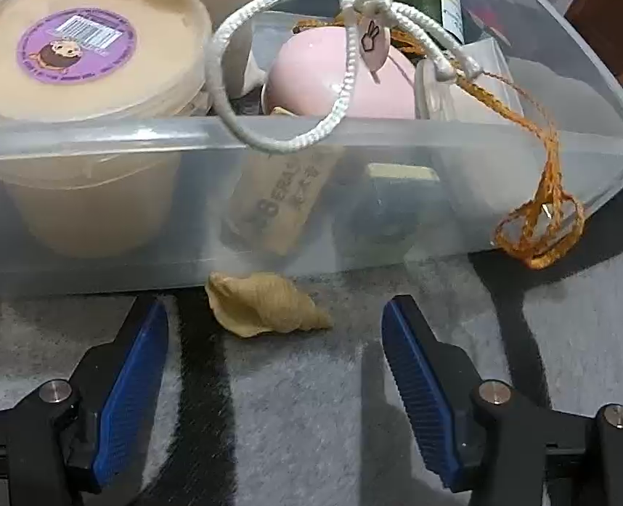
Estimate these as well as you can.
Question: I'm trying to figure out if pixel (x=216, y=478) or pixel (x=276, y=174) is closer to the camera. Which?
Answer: pixel (x=276, y=174)

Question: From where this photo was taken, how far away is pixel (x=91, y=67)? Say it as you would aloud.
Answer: eight centimetres

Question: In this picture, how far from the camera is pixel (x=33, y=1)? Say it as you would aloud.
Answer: eight centimetres

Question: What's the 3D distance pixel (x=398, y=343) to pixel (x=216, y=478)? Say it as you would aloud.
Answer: six centimetres

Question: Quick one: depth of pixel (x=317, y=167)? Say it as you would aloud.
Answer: eight centimetres

